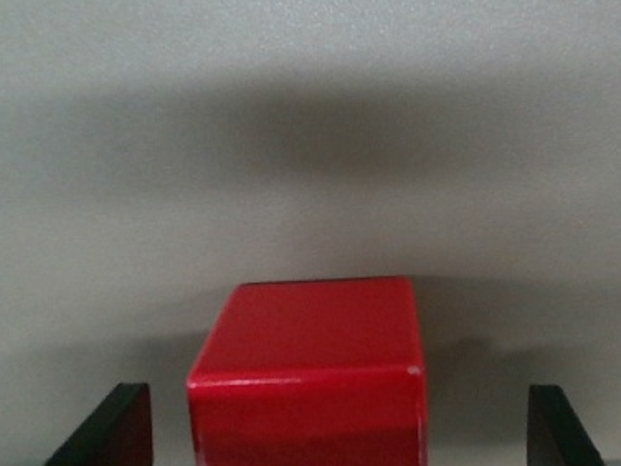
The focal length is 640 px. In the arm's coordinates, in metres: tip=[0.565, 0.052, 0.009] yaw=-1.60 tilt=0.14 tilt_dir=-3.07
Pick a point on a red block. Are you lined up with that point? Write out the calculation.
Red block: at (308, 407)
Where the gripper would land: (341, 399)
Error right in the picture ≈ -0.005 m
Error up in the picture ≈ 0.019 m
Picture right, in the arm's axes = (cos(yaw), sin(yaw)) = (cos(-1.60), sin(-1.60)) = (-0.029, -1.000)
Picture up, in the arm's axes = (-sin(yaw), cos(yaw)) = (1.000, -0.029)
Move = error right × picture right + error up × picture up = -0.005 × (-0.029, -1.000) + 0.019 × (1.000, -0.029) = (0.019, 0.004) m
Goal = tip + move = (0.565, 0.052) + (0.019, 0.004) = (0.584, 0.056) m
Length of the move = √(0.019² + 0.004²) = 0.019 m
Lined up (within 0.02 m)? 0.019 < 0.02, so yes
